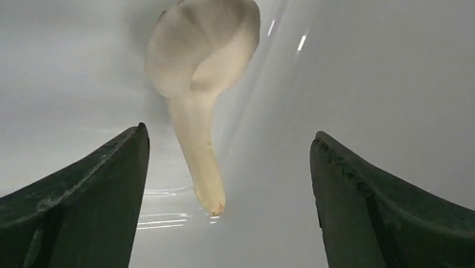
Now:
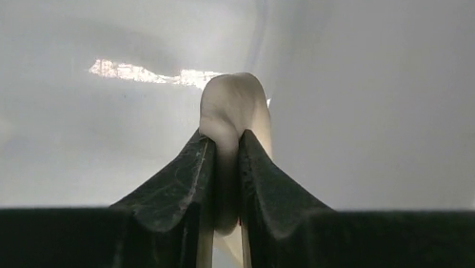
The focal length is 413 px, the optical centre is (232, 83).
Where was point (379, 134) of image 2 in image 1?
[451, 77]
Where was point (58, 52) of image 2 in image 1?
out of view
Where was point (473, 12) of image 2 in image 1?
out of view
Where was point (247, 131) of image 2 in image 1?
on the gripper
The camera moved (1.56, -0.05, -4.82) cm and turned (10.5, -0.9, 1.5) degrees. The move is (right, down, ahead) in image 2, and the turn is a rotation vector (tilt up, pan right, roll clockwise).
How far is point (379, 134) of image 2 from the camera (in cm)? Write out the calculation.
Match in image 1: (451, 77)
Lens distortion: small
With the camera's turn undone = (451, 77) rotated by (-10.5, 0.9, -1.5) degrees = (463, 148)
Shift in x = 463 - 379 = 84 px
Pixels from centre = 463 - 232 = 231 px
Depth = (focal length × move right - pixels from centre × move ahead) / shift = (413 × 1.56 - 231 × (-4.82)) / 84 = (644.28 - (-1113.42)) / 84 = 1757.7 / 84 = 20.9 cm
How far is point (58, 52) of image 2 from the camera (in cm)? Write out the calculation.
Match in image 1: out of view, so can't triangulate
Estimated depth ≈ 22.4 cm
